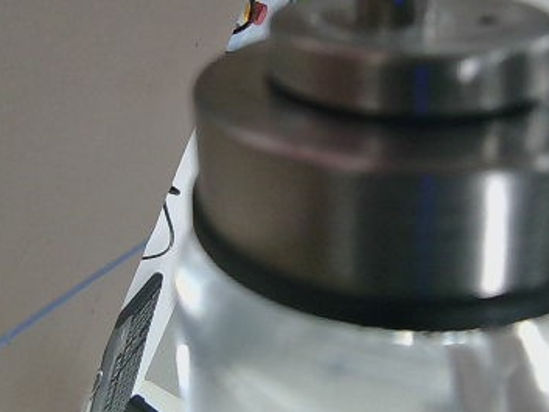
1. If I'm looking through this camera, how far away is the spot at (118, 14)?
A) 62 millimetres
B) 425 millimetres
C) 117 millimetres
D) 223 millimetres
B
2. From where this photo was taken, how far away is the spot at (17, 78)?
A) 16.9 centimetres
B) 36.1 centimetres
B
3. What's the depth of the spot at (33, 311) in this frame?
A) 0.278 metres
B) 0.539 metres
B
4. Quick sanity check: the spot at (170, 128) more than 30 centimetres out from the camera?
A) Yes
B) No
A
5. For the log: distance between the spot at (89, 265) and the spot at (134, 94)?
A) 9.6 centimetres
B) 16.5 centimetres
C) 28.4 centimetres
B
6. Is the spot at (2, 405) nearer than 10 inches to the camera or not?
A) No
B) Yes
A
